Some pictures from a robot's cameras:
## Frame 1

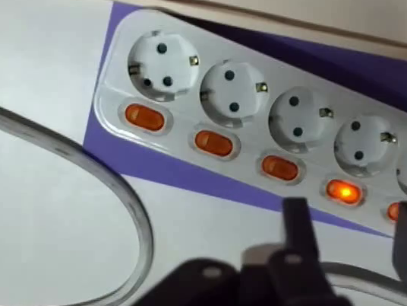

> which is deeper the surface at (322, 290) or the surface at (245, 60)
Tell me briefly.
Probably the surface at (245, 60).
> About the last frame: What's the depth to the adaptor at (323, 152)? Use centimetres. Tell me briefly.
Looks like 32.6 cm.
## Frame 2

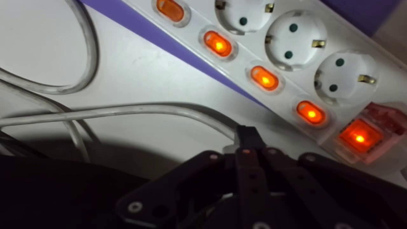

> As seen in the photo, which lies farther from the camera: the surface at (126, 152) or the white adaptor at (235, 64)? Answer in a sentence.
That would be the surface at (126, 152).
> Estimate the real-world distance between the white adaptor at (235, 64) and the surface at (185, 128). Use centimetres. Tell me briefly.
Around 9.6 cm, point to point.
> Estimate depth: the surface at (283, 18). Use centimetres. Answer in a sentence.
I'd estimate 16.0 cm.
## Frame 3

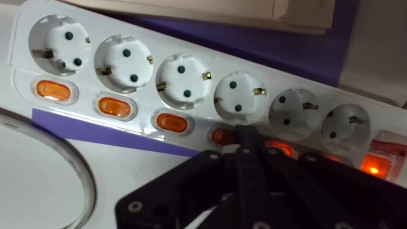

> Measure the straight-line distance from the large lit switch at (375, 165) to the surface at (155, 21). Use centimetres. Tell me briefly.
Close to 21.1 cm.
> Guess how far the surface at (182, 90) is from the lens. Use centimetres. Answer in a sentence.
The depth is 18.0 cm.
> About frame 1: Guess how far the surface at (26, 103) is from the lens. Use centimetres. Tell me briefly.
Approximately 35.7 cm.
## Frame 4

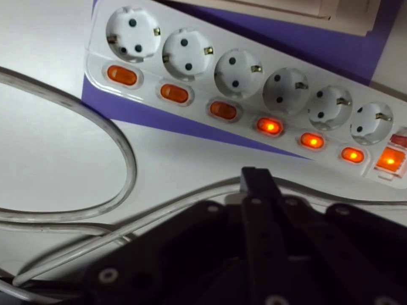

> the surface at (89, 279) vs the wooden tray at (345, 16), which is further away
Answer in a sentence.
I think the wooden tray at (345, 16).
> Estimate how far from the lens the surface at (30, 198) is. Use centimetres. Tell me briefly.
Maybe 30.2 cm.
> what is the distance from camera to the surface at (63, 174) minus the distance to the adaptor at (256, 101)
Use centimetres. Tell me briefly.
by 4.4 cm
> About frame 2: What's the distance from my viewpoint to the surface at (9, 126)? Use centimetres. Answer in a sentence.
Its depth is about 28.1 cm.
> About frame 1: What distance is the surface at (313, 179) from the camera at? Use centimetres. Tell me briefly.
33.0 cm or so.
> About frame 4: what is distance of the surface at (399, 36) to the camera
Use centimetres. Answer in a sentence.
The camera is 29.0 cm from the surface at (399, 36).
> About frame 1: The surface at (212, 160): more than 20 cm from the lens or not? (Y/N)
Y.
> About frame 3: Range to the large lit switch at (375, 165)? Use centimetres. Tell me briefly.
18.8 cm.
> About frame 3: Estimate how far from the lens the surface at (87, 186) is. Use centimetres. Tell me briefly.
20.6 cm from the camera.
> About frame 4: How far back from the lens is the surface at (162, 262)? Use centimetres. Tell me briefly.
Looks like 9.3 cm.
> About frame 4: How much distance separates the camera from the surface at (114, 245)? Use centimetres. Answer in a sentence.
The surface at (114, 245) sits about 32.6 cm away.
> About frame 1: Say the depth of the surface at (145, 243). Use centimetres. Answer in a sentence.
I'd say 37.1 cm.
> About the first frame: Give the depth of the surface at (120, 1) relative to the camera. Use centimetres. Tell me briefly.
Around 32.3 cm.
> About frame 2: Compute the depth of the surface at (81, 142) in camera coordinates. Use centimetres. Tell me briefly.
25.3 cm.
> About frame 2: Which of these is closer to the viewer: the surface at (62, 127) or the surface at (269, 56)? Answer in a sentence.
It looks like the surface at (269, 56) is nearer.
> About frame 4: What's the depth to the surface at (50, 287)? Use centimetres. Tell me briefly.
Looks like 33.6 cm.
